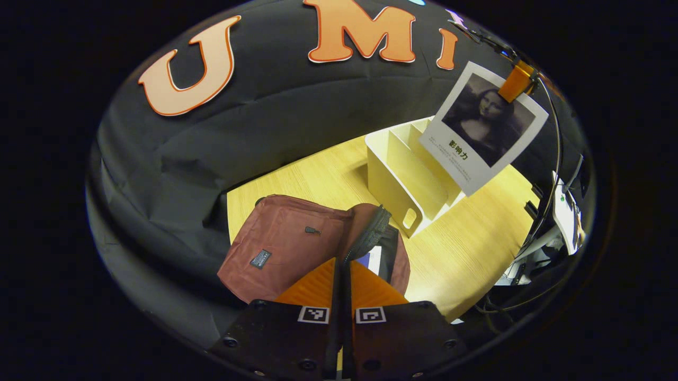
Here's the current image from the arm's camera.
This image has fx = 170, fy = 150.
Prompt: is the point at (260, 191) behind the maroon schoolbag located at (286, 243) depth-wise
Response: yep

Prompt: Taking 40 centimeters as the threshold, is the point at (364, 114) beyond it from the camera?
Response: yep

